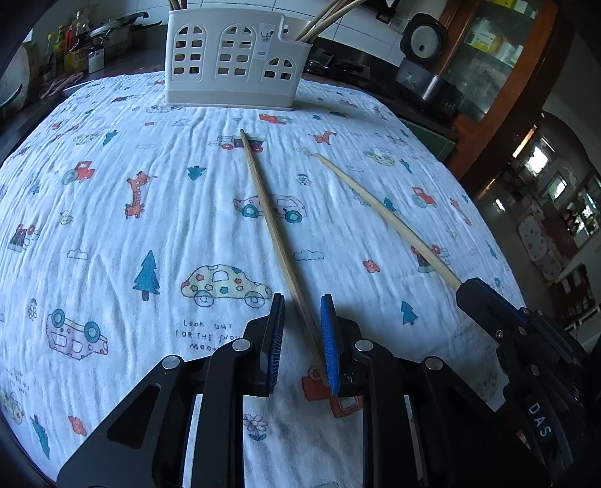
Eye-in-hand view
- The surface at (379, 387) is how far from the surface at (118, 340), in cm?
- 12.7 centimeters
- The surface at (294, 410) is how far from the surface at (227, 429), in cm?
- 6.6 centimeters
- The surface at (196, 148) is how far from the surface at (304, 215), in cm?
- 12.4 centimeters
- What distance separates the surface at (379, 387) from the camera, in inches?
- 2.3 inches
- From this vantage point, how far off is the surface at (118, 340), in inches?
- 3.4 inches
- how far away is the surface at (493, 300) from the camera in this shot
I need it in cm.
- 9.4 centimeters
